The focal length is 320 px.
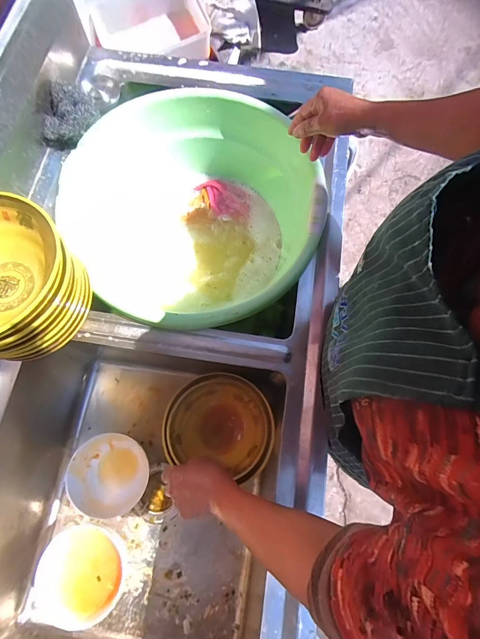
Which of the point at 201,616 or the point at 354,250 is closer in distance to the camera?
the point at 201,616

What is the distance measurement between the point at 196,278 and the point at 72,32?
0.509m

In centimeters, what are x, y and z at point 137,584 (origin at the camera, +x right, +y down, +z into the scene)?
(-19.4, 50.3, 60.6)

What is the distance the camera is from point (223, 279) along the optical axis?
704 millimetres

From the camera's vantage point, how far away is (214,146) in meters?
0.701

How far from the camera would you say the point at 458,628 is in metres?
0.138

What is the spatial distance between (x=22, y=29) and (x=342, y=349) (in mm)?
696

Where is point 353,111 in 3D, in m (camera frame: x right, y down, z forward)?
(0.156, -0.288, 0.440)

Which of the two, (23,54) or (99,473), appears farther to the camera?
(99,473)

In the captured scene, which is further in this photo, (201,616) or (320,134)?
(201,616)

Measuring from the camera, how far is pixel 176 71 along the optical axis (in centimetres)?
64.1

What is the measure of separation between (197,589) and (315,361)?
0.502 meters

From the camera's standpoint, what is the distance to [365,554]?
219 mm

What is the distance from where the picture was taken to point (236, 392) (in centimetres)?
60.2

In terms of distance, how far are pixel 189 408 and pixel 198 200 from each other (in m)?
0.463

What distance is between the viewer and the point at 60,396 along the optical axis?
0.674m

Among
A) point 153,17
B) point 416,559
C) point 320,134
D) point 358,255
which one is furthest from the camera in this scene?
point 358,255

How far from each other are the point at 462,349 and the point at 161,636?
0.732 metres

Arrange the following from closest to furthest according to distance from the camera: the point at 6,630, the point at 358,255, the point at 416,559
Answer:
the point at 416,559 → the point at 6,630 → the point at 358,255

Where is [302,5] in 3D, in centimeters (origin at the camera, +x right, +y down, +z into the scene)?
(25.2, -127.1, 128.9)

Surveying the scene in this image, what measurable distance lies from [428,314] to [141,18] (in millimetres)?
1004

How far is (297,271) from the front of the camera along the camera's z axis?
525 millimetres

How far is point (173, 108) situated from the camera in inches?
25.20
